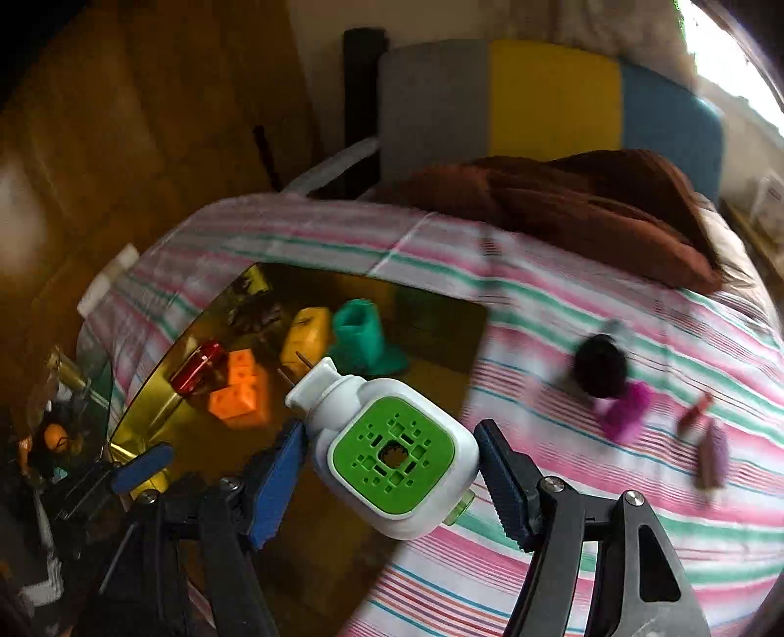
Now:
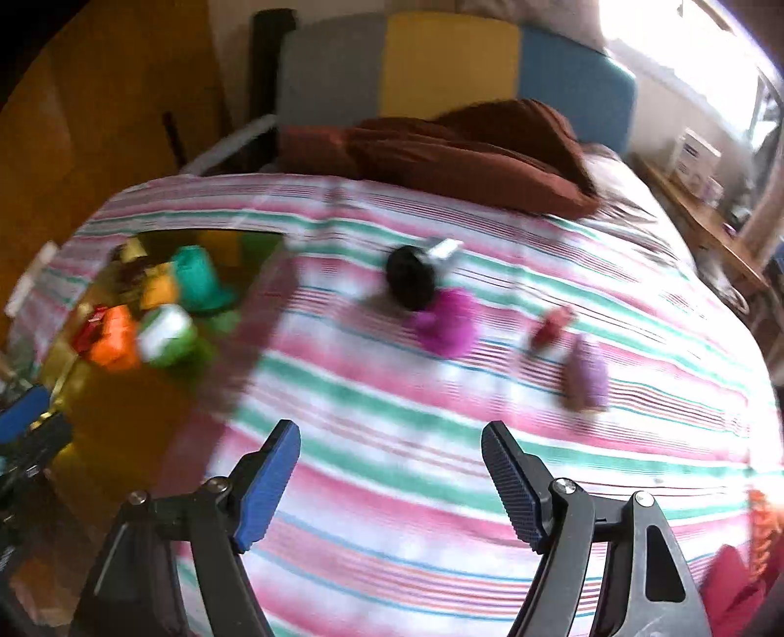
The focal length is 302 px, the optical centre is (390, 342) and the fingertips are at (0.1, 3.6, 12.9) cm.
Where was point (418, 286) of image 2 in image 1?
[607, 375]
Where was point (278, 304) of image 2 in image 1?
[471, 381]
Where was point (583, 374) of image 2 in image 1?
[715, 458]
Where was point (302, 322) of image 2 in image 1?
[500, 405]
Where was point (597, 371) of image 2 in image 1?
[722, 454]
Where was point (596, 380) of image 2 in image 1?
[721, 462]
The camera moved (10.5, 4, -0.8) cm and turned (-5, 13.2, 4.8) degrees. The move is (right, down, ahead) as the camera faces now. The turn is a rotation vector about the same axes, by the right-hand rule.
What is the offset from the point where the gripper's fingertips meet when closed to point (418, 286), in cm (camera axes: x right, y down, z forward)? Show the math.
In image 1: (607, 375)
Lens distortion: too large to triangulate
Depth ≈ 24.0 cm
Right of the camera = (x − centre x) × depth / focal length = (418 − 390) × 24.0 / 302 = 2.2 cm
Down from the camera = (y − centre y) × depth / focal length = (286 − 342) × 24.0 / 302 = -4.5 cm
From the fingertips = (right, down, depth) − fingertips = (2.2, -4.5, 24.0) − (0.1, 3.6, 12.9) = (2.1, -8.1, 11.1) cm
Is that point where the fingertips would close? no
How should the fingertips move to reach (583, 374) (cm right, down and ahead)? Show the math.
In image 1: (715, 458)
Lens distortion: too large to triangulate
Depth ≈ 20.9 cm
Right of the camera ≈ 15.8 cm
Down from the camera ≈ 2.6 cm
From the fingertips = (right, down, depth) − fingertips = (15.8, 2.6, 20.9) − (0.1, 3.6, 12.9) = (15.7, -1.0, 8.0) cm
Is that point where the fingertips would close? no
